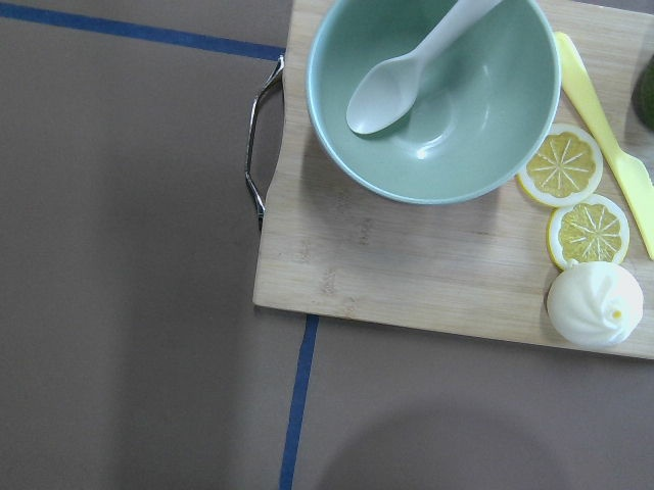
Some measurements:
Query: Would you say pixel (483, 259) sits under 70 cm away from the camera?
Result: yep
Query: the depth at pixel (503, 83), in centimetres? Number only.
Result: 29
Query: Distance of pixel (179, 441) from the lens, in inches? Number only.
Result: 14
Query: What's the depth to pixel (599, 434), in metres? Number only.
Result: 0.35
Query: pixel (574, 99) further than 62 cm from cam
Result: nope
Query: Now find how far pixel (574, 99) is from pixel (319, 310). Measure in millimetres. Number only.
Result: 233
